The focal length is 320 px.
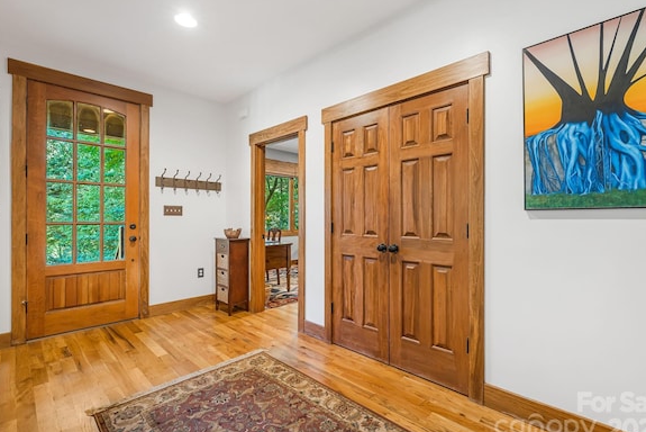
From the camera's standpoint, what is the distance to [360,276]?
2.74m

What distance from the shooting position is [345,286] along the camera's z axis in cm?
286

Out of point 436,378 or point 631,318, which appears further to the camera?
point 436,378

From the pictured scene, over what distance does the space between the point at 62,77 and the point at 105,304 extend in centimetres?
232

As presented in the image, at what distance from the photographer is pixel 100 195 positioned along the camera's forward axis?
11.5 ft

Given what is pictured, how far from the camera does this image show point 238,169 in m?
4.25

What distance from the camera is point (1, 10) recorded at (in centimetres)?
254

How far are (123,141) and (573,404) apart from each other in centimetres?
446

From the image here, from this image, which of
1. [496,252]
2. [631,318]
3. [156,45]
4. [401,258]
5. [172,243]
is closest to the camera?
[631,318]

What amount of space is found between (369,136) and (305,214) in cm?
102

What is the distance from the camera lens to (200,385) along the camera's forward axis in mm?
2227

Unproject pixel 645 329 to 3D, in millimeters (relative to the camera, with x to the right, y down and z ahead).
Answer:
(1500, 525, 1453)

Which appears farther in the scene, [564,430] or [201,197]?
[201,197]

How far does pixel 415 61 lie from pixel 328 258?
1749 millimetres

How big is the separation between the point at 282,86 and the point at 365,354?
111 inches

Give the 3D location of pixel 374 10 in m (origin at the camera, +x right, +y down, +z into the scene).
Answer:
(0.39, -1.54, 2.42)

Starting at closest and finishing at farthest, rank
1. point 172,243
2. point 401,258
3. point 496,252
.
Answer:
point 496,252 → point 401,258 → point 172,243

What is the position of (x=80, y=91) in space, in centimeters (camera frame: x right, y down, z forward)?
(-248, -127, 342)

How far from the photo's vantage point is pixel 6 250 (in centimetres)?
301

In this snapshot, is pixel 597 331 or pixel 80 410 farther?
pixel 80 410

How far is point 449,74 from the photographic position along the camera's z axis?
214 centimetres

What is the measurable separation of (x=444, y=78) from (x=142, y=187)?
11.0 feet

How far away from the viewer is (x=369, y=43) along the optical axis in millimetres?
2666
